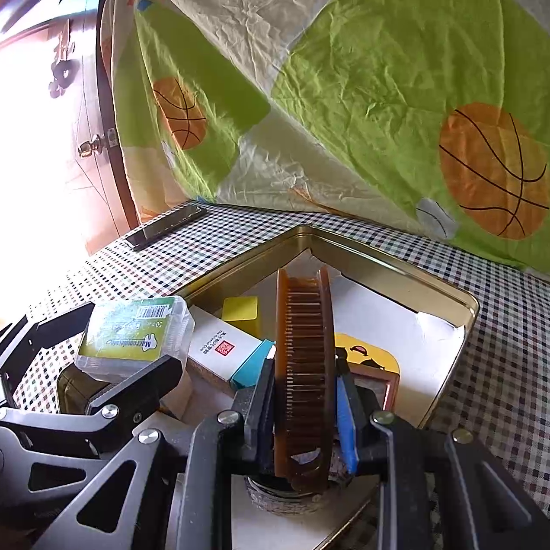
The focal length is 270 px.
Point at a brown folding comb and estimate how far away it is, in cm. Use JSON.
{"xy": [305, 348], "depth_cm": 10.8}
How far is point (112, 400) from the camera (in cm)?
8.1
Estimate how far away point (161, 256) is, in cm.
35.1
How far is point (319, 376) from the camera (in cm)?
10.4
